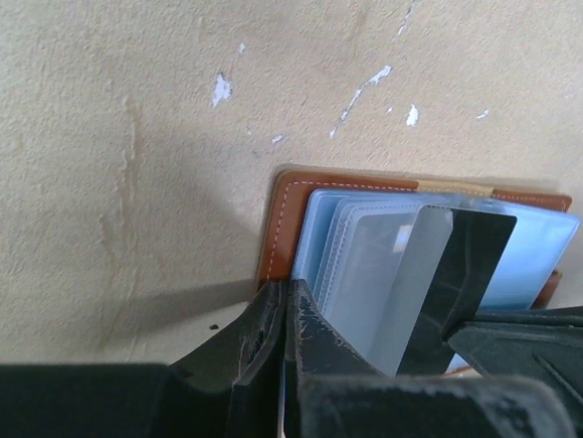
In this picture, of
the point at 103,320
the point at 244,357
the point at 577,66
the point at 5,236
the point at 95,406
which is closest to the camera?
the point at 95,406

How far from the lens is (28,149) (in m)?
0.104

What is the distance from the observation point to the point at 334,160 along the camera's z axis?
0.145m

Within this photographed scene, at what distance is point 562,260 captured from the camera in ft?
0.805

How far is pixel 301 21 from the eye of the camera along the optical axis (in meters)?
0.122

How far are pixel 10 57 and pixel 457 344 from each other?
0.189 meters

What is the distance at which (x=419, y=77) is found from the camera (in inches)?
5.80

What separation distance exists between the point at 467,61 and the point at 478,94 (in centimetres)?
1.5

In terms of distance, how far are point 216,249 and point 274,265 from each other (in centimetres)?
2.1

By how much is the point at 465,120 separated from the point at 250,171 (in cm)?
9.0

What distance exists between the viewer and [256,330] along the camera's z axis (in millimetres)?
96

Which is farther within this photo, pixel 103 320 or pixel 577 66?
pixel 577 66

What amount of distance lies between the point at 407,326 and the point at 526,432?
15.5 centimetres

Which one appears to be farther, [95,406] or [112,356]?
[112,356]

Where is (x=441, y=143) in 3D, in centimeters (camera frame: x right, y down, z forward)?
(5.8, -2.9, 16.4)

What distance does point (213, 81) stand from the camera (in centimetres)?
11.7

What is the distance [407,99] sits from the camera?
0.488ft

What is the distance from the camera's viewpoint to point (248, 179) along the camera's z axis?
0.134 metres

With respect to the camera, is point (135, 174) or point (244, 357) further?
point (135, 174)

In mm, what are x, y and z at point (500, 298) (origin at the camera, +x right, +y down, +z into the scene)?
(97, 37, 197)

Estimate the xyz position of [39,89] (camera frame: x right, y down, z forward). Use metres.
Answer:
(-0.058, -0.030, 0.101)

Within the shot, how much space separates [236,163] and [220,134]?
0.40 inches

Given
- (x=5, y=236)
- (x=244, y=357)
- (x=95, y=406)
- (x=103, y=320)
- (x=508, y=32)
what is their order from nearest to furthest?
1. (x=95, y=406)
2. (x=244, y=357)
3. (x=5, y=236)
4. (x=103, y=320)
5. (x=508, y=32)
